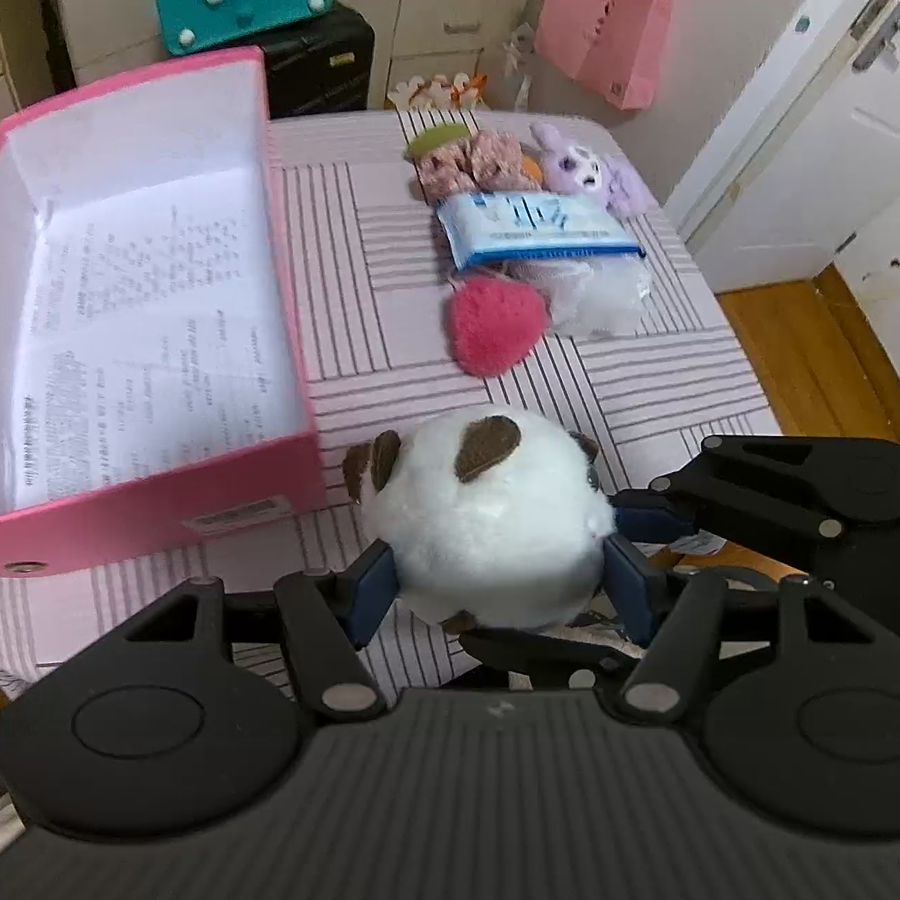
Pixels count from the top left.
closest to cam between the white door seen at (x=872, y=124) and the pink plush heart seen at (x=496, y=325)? The pink plush heart.
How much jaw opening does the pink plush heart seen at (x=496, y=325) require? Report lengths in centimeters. Around 5.9 cm.
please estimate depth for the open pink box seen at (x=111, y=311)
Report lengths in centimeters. Around 26.3 cm.
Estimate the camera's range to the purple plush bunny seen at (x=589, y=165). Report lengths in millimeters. Around 380 mm.
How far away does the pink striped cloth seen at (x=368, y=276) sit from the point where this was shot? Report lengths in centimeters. Around 32.8 cm.
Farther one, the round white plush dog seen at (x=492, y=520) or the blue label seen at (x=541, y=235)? The blue label.
